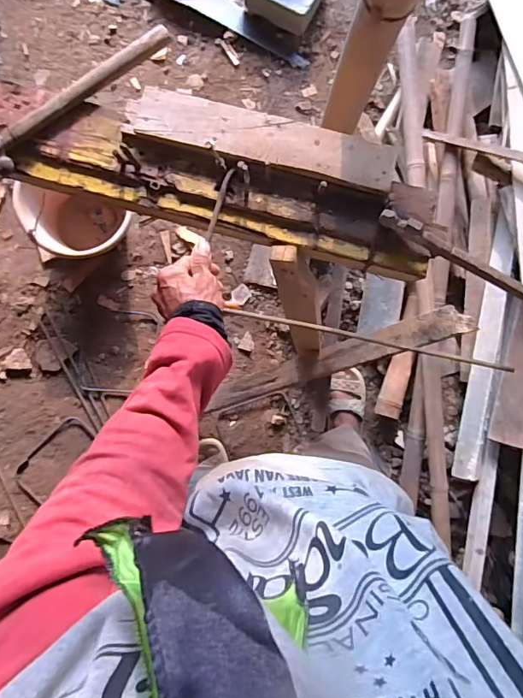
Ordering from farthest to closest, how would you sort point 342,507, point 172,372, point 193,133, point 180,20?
point 180,20 > point 193,133 > point 172,372 > point 342,507

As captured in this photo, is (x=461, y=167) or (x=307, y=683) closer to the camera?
(x=307, y=683)

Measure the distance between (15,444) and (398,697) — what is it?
4.667 feet

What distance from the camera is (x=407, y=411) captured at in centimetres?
140.2

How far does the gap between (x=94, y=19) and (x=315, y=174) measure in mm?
1403

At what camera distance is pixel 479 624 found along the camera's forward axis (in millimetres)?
267

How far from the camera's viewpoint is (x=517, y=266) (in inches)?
48.92

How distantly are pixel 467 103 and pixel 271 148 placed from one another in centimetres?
110.2

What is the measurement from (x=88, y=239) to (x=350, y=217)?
1.064 meters

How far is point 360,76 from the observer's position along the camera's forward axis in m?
0.588

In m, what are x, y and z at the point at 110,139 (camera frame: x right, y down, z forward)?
(-0.192, -0.269, 0.590)

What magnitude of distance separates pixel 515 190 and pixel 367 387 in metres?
0.690

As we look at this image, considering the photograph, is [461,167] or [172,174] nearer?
[172,174]

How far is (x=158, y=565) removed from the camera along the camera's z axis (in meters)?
0.139

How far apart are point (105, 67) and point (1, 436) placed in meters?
1.165

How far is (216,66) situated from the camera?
149.1 cm

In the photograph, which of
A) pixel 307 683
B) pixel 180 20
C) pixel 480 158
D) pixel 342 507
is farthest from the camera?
pixel 180 20

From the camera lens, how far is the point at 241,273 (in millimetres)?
1467

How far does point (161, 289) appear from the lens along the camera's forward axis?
0.526 meters

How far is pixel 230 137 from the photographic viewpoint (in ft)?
1.860

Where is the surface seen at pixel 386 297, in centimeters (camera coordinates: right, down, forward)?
(37.3, -15.8, 139.6)

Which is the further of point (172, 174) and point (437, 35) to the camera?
point (437, 35)

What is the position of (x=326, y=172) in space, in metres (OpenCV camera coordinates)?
(0.079, -0.217, 0.564)
